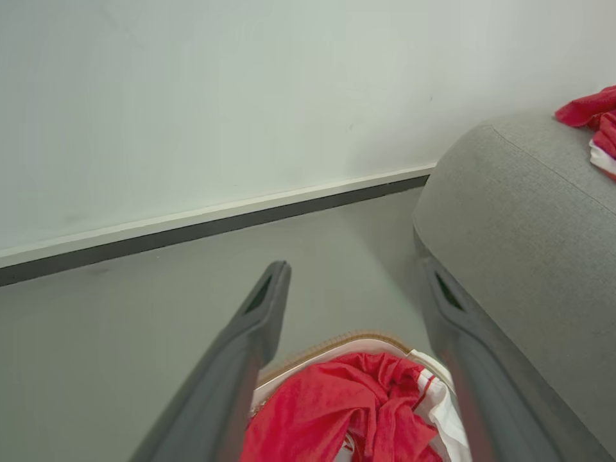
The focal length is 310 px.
<question>What depth does the camera see the spot at pixel x=440, y=326 at?
1: 0.04m
2: 0.17m
3: 0.08m
4: 0.37m</question>
<answer>3</answer>
<question>What depth does the camera see the spot at pixel x=95, y=124 at?
1: 0.45m
2: 0.85m</question>
<answer>1</answer>
<question>What depth does the camera see the basket at x=320, y=350 at?
1: 0.08m
2: 0.22m
3: 0.13m
4: 0.36m</question>
<answer>4</answer>
<question>What depth does the camera see the seat at x=577, y=289 at?
1: 0.08m
2: 0.33m
3: 0.16m
4: 0.69m</question>
<answer>2</answer>
<question>What depth does the camera see the spot at pixel x=539, y=213 at?
1: 0.18m
2: 0.72m
3: 0.36m
4: 1.41m</question>
<answer>3</answer>
